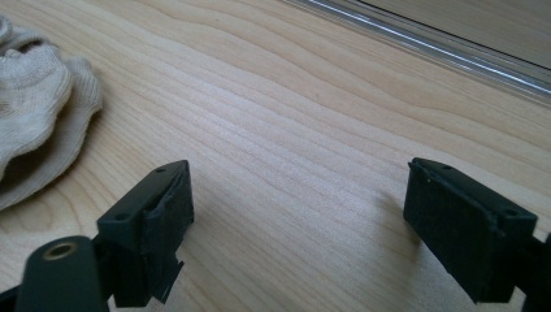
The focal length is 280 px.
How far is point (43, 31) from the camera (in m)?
0.15
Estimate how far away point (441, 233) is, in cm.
7.4
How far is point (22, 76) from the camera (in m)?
0.12
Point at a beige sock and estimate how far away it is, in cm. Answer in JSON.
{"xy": [37, 167], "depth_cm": 10.5}
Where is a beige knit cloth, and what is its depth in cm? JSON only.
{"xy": [51, 94], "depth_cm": 10.9}
